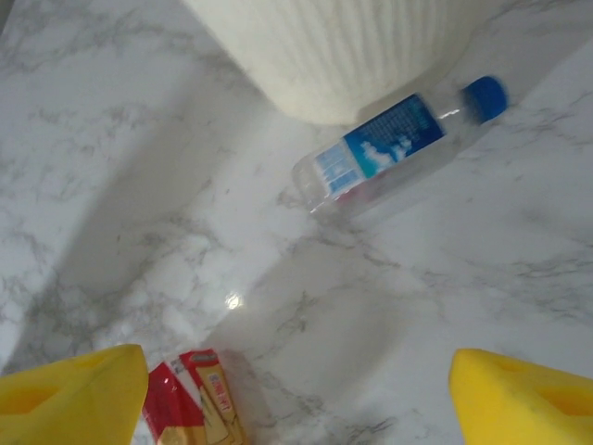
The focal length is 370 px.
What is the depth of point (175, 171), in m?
0.39
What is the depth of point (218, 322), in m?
0.32
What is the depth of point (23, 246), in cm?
43.7
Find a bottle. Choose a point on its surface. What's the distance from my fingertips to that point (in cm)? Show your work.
Where the fingertips would meet: pixel (298, 366), depth ≈ 9.3 cm
Bottle: pixel (404, 144), depth ≈ 25.2 cm
Ahead = object depth − fingertip depth = 25.2 − 9.3 = 15.9 cm
Right of the fingertips ≈ 7.4 cm
Down from the fingertips ≈ -9.2 cm
Straight-line distance = √(ahead² + right² + down²) = √(15.9² + 7.4² + (-9.2)²) = 19.8 cm
